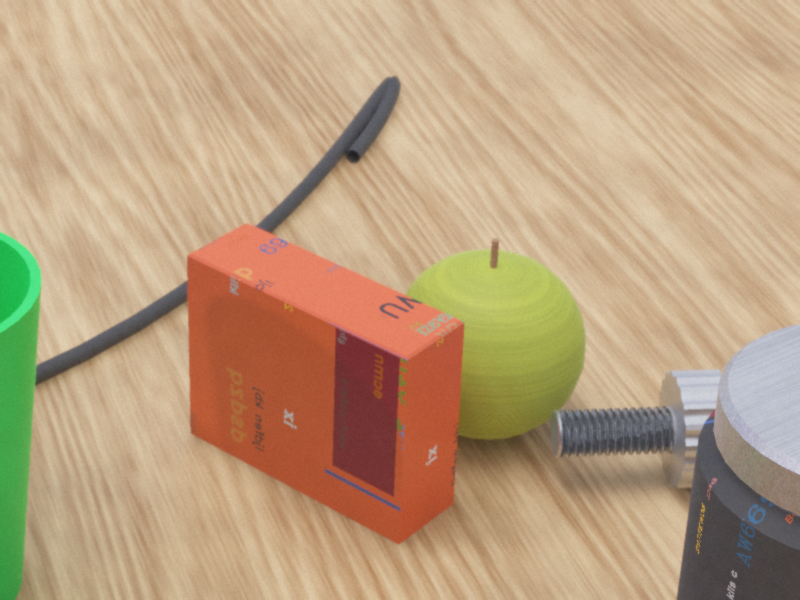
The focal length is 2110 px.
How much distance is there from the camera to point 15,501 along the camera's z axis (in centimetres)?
60.5

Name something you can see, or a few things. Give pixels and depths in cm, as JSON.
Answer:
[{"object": "bolt", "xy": [645, 426], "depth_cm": 67.7}]

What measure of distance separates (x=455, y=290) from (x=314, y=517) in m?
0.086

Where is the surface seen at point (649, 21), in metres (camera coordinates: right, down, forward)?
(0.119, -0.133, 1.003)

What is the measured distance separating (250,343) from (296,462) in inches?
1.64

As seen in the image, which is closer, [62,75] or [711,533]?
[711,533]

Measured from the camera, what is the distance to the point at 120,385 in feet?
2.386

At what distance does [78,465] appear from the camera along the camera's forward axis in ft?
2.255

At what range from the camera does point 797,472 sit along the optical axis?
1.576 ft

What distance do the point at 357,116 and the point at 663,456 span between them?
25.9 centimetres

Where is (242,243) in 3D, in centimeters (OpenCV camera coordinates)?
(-5.0, -1.8, 67.3)

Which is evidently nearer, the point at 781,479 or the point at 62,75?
the point at 781,479

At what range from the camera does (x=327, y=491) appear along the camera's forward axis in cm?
66.9

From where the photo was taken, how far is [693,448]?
0.665 meters

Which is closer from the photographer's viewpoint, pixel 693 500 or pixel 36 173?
pixel 693 500

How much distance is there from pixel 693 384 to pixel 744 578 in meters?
0.179

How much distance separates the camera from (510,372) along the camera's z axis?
0.673 metres

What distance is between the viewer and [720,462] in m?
0.507
